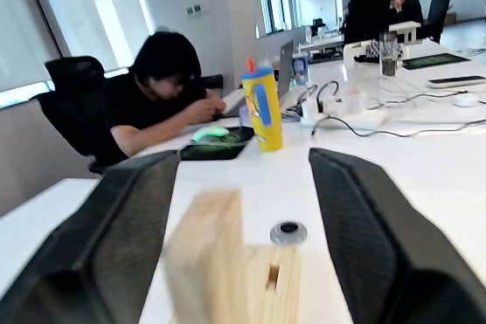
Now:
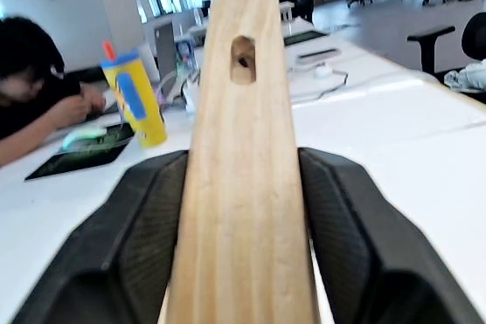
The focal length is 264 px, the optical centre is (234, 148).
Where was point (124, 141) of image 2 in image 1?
[243, 142]
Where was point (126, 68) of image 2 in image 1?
[261, 81]
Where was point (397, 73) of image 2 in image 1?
out of view
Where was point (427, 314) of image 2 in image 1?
on the gripper
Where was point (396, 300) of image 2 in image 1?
on the gripper
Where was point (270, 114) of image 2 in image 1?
out of view
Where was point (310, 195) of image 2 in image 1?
on the gripper
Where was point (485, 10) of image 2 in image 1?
out of view
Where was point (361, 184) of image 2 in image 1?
on the gripper
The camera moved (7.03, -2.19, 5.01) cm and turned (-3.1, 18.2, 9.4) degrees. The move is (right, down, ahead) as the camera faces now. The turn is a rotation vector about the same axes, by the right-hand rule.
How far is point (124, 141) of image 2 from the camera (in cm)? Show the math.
Same point in image 1: (243, 142)
Lens distortion: small
Without the rotation = (243, 142) rotated by (3.1, -18.2, -9.4) degrees = (155, 133)
Shift in x = 155 - 124 = 31 px
Pixels from centre = 155 - 234 = -79 px
Depth = (focal length × move right - pixels from centre × move ahead) / shift = (264 × 7.03 - (-79) × 5.01) / 31 = (1855.92 - (-395.79)) / 31 = 2251.71 / 31 = 72.6 cm
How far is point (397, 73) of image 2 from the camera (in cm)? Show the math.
Same point in image 1: out of view, so can't triangulate
Depth by eye ≈ 69.7 cm
